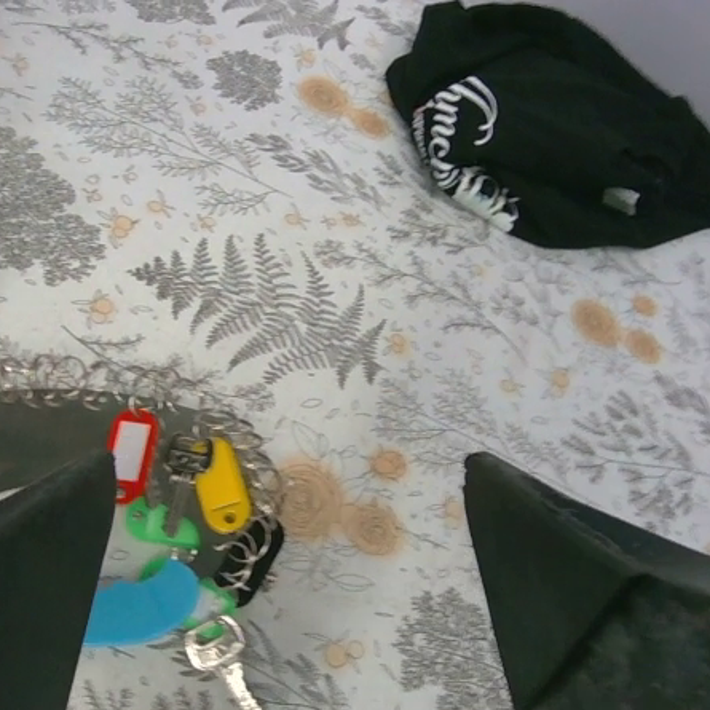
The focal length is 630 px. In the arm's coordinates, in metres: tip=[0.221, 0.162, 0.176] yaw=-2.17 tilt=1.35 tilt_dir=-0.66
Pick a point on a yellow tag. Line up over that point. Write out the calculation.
Yellow tag: pixel (224, 498)
Spot straight below the gripper: (207, 582)
Offset right in the picture ~ 0.005 m
Offset up in the picture ~ 0.039 m
Picture right, in the arm's axes = (cos(yaw), sin(yaw)) = (cos(-2.17), sin(-2.17)) = (-0.564, -0.826)
Picture up, in the arm's axes = (-sin(yaw), cos(yaw)) = (0.826, -0.564)
Move = offset right * picture right + offset up * picture up = 0.005 * (-0.564, -0.826) + 0.039 * (0.826, -0.564) = (0.029, -0.026) m
Target = tip + move = (0.221, 0.162) + (0.029, -0.026) = (0.250, 0.136) m
Length of the move = sqrt(0.029**2 + (-0.026)**2) = 0.039 m
Already lined up (within 0.02 m)? 0.039 >= 0.02, so no
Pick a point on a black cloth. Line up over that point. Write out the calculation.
Black cloth: pixel (543, 131)
Spot straight below the gripper: (207, 582)
Offset right in the picture ~ 0.208 m
Offset up in the picture ~ 0.300 m
Picture right, in the arm's axes = (cos(yaw), sin(yaw)) = (cos(-2.17), sin(-2.17)) = (-0.564, -0.826)
Picture up, in the arm's axes = (-sin(yaw), cos(yaw)) = (0.826, -0.564)
Move = offset right * picture right + offset up * picture up = 0.208 * (-0.564, -0.826) + 0.300 * (0.826, -0.564) = (0.130, -0.341) m
Target = tip + move = (0.221, 0.162) + (0.130, -0.341) = (0.351, -0.179) m
Length of the move = sqrt(0.130**2 + (-0.341)**2) = 0.365 m
Already lined up (within 0.02 m)? 0.365 >= 0.02, so no
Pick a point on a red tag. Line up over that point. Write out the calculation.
Red tag: pixel (134, 429)
Spot straight below the gripper: (207, 582)
Offset right in the picture ~ -0.040 m
Offset up in the picture ~ 0.072 m
Picture right, in the arm's axes = (cos(yaw), sin(yaw)) = (cos(-2.17), sin(-2.17)) = (-0.564, -0.826)
Picture up, in the arm's axes = (-sin(yaw), cos(yaw)) = (0.826, -0.564)
Move = offset right * picture right + offset up * picture up = -0.040 * (-0.564, -0.826) + 0.072 * (0.826, -0.564) = (0.082, -0.008) m
Target = tip + move = (0.221, 0.162) + (0.082, -0.008) = (0.303, 0.154) m
Length of the move = sqrt(0.082**2 + (-0.008)**2) = 0.082 m
Already lined up (within 0.02 m)? 0.082 >= 0.02, so no
